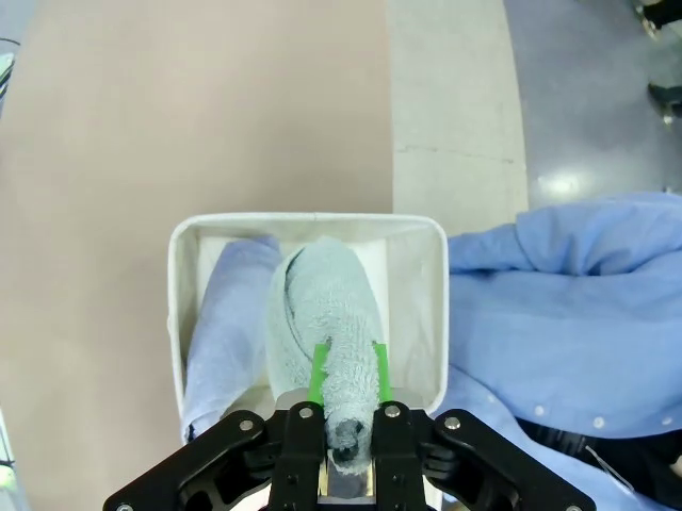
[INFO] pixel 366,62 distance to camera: 52.4 cm
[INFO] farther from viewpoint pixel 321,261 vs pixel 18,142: pixel 18,142
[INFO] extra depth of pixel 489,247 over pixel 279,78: 10.8 cm
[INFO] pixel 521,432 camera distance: 39.4 cm
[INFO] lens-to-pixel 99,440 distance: 42.9 cm
